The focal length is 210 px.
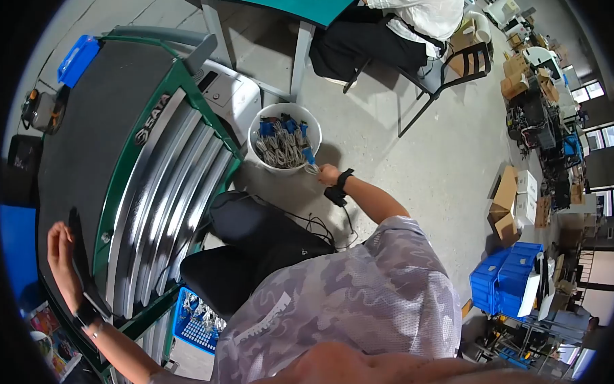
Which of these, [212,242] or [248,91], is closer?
[248,91]

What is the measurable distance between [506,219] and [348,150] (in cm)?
155.3

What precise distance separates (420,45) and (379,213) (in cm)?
75.7

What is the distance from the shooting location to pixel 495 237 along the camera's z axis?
4.163ft

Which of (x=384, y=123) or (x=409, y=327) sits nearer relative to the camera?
(x=409, y=327)

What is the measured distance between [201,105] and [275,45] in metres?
1.080

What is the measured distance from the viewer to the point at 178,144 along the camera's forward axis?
391mm

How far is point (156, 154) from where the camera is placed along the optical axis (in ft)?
1.111

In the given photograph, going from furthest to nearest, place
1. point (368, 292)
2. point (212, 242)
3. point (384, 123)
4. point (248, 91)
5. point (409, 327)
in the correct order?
point (384, 123) > point (212, 242) > point (248, 91) > point (368, 292) > point (409, 327)

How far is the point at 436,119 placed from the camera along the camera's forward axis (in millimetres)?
1313

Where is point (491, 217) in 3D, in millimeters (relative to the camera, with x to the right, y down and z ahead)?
(1610, 221, 1280)

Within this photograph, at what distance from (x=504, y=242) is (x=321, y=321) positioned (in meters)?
2.035

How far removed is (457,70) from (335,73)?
1.397 metres

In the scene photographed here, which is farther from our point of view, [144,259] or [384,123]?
[384,123]

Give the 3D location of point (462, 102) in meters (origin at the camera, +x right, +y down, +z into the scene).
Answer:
(1.421, -0.835, 1.392)

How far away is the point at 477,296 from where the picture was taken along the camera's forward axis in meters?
1.213

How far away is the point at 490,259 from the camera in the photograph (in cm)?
122.2

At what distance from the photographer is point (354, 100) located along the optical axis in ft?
3.999

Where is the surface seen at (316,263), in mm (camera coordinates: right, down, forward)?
(14, 107, 300)

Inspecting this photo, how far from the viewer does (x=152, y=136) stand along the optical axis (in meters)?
0.278

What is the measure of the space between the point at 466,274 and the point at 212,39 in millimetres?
2160

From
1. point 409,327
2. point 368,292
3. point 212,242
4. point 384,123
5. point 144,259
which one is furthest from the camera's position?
point 384,123

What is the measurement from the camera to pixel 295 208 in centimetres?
115.0
